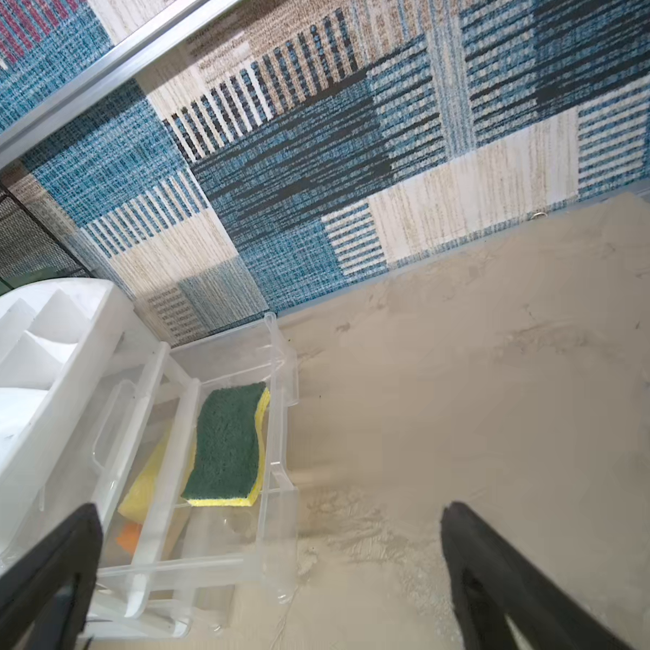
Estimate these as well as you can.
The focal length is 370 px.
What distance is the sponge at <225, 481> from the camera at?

It's 31.9 cm away.

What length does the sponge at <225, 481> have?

11.0 cm, roughly.

